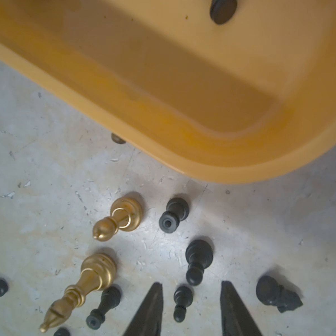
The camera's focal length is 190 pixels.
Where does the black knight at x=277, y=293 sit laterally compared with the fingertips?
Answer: right by 5.7 centimetres
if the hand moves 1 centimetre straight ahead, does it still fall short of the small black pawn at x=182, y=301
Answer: yes
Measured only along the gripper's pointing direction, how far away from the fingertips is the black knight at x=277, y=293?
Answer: 2.0 centimetres
